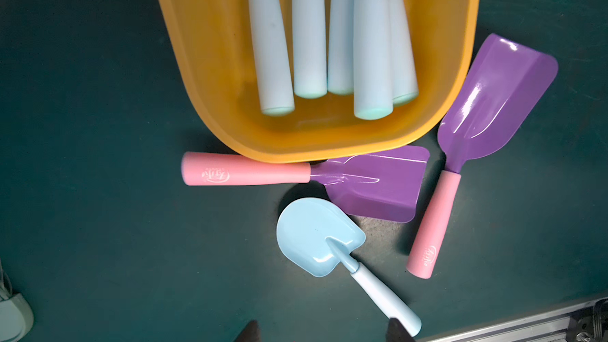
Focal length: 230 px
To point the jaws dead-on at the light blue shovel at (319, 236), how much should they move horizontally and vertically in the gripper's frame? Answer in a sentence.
You'd move 0.5 cm left and 6.1 cm down.

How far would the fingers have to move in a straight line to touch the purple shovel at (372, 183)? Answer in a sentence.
It's 14.1 cm.

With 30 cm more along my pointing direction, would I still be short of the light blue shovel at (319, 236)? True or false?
false

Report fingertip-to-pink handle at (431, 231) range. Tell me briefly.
Close to 17.4 cm.

